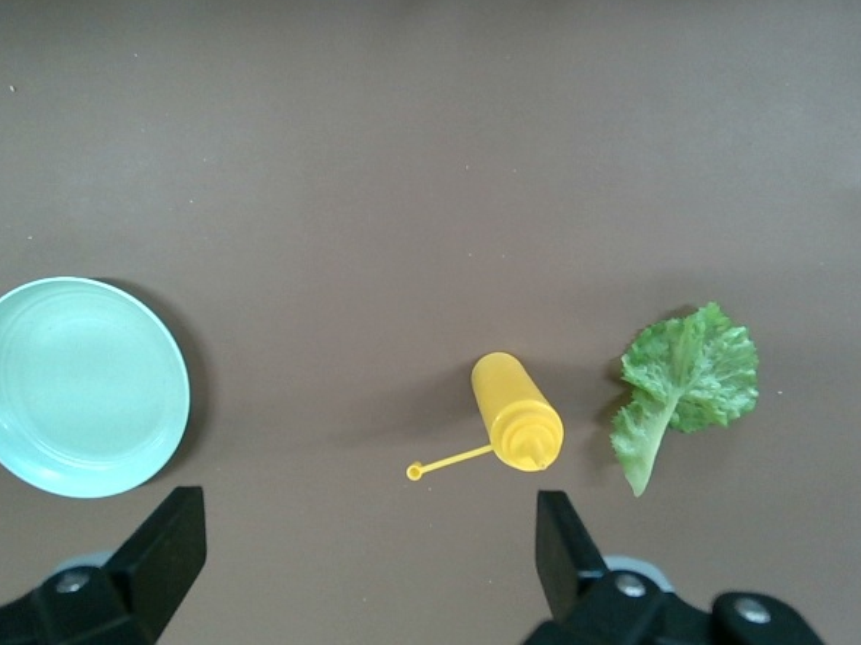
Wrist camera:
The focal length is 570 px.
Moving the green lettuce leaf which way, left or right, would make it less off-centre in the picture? left
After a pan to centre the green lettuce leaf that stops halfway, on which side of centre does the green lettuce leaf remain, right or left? right
